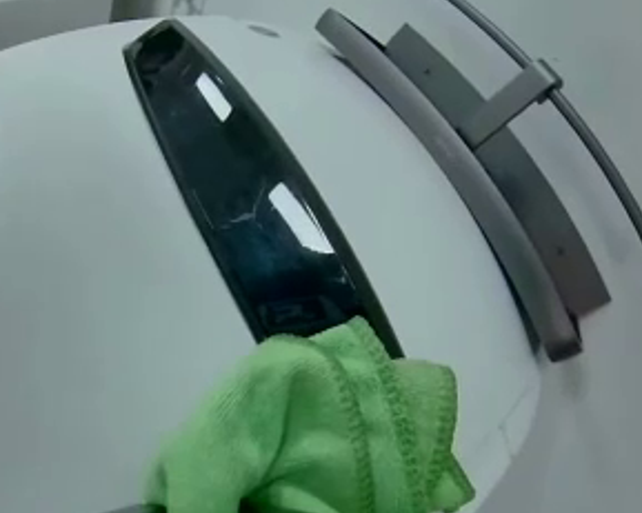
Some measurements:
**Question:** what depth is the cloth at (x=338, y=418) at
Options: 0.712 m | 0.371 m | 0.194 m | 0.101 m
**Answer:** 0.101 m

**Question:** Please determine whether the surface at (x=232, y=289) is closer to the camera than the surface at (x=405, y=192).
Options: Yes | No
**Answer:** Yes

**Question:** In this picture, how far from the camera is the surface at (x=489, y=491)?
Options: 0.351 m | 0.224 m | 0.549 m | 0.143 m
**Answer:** 0.143 m

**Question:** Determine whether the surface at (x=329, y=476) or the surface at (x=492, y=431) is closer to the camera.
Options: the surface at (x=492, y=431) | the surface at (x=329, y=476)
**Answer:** the surface at (x=329, y=476)

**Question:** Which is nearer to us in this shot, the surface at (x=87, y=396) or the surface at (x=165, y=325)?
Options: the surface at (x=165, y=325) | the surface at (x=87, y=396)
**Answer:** the surface at (x=87, y=396)

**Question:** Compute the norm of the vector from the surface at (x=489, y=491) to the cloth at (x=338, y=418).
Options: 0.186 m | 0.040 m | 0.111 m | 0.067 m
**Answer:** 0.111 m

